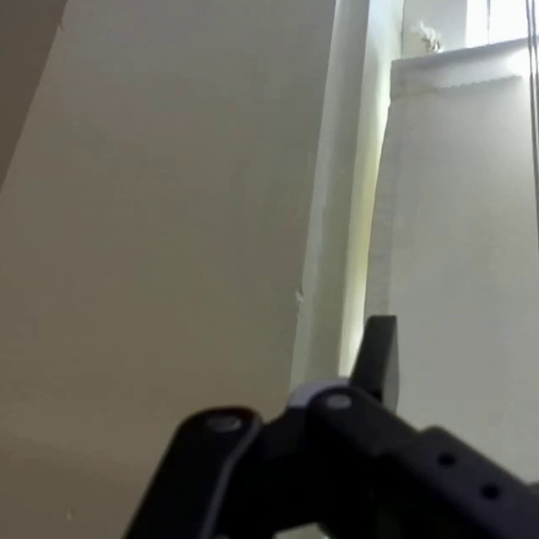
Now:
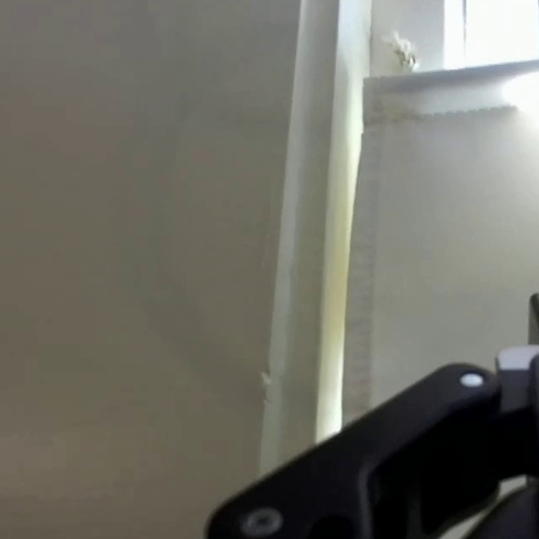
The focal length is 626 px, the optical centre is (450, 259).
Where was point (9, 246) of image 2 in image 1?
[103, 202]
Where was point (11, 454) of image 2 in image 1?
[103, 359]
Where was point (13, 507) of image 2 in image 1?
[103, 399]
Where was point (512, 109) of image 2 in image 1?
[518, 78]
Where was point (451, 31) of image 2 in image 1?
[473, 20]
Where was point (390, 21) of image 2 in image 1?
[417, 14]
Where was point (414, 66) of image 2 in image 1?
[438, 51]
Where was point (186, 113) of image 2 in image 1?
[241, 91]
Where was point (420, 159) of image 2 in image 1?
[437, 124]
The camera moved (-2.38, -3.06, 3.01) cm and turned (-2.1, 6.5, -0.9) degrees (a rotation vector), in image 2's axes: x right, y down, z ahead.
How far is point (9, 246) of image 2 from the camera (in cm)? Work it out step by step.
Match in image 1: (103, 202)
Lens distortion: small
Corrected for the turn = (103, 202) rotated by (2.1, -6.5, 0.9) degrees = (3, 167)
Disparity in y = 167 - 246 = -79 px
Pixels from centre = 167 - 259 = -92 px
Depth = (focal length × move down - pixels from centre × move ahead) / disparity = (626 × (-3.06) - (-92) × 3.01) / (-79) = (-1915.56 - (-276.92)) / (-79) = -1638.64 / (-79) = 20.7 cm
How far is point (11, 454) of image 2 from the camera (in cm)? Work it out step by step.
Match in image 1: (103, 359)
Lens distortion: small
Corrected for the turn = (103, 359) rotated by (2.1, -6.5, 0.9) degrees = (4, 336)
Disparity in y = 336 - 454 = -118 px
Pixels from centre = 336 - 259 = 77 px
Depth = (focal length × move down - pixels from centre × move ahead) / disparity = (626 × (-3.06) - 77 × 3.01) / (-118) = (-1915.56 - 231.77) / (-118) = -2147.33 / (-118) = 18.2 cm
